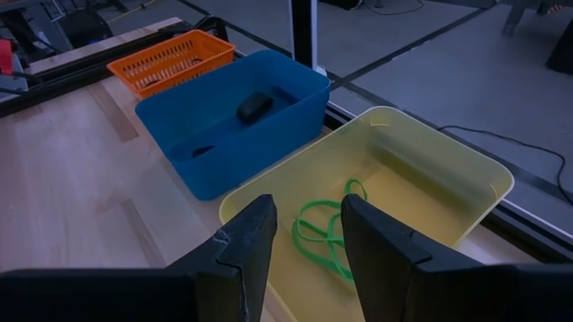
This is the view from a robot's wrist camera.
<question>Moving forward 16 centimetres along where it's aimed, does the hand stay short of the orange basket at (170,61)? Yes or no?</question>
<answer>Yes</answer>
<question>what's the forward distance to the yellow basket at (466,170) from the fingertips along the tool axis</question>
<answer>Around 11.9 centimetres</answer>
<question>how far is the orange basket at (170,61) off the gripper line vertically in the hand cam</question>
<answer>3.8 centimetres up</answer>
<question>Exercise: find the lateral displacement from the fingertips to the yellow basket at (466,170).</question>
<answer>13.5 centimetres right</answer>
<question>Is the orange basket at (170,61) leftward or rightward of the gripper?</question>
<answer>Left</answer>
